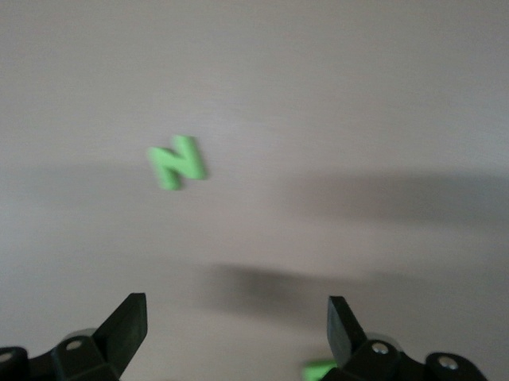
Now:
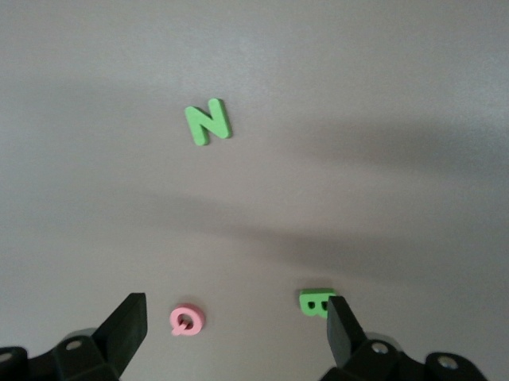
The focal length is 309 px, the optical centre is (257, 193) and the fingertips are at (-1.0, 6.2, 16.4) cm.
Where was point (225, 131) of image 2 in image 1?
[196, 171]
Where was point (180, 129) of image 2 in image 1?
[144, 174]
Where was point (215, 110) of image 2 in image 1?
[184, 149]
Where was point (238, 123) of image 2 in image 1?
[210, 162]
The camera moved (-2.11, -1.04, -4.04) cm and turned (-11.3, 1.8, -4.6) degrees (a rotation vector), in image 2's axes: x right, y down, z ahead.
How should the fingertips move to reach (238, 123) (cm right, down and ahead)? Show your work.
Match in image 1: (210, 162)
Lens distortion: small
With the camera's turn undone = (210, 162) rotated by (11.3, -1.8, 4.6) degrees = (203, 94)
Shift in x = 203 - 238 = -35 px
Pixels from centre = 203 - 257 = -54 px
Depth = (focal length × move right - pixels from centre × move ahead) / shift = (309 × (-2.11) - (-54) × (-4.04)) / (-35) = (-651.99 - 218.16) / (-35) = -870.15 / (-35) = 24.9 cm
Right of the camera = (x - centre x) × depth / focal length = (238 - 257) × 24.9 / 309 = -1.5 cm
Down from the camera = (y - centre y) × depth / focal length = (123 - 193) × 24.9 / 309 = -5.6 cm
Offset = (right, down, depth) - fingertips = (-1.5, -5.6, 24.9) - (-1.0, 6.2, 16.4) = (-0.5, -11.8, 8.5) cm
Between the fingers? no
